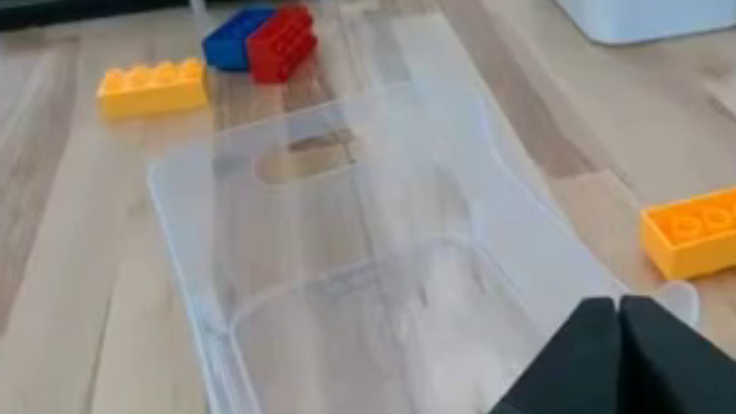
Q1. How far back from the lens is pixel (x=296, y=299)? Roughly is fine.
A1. approximately 39 centimeters

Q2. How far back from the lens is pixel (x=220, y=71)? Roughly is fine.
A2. approximately 61 centimeters

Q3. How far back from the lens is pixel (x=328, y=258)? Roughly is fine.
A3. approximately 41 centimeters

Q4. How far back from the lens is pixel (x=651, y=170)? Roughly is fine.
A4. approximately 43 centimeters

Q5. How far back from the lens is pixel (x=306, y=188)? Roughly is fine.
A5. approximately 46 centimeters

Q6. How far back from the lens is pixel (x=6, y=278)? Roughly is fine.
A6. approximately 43 centimeters

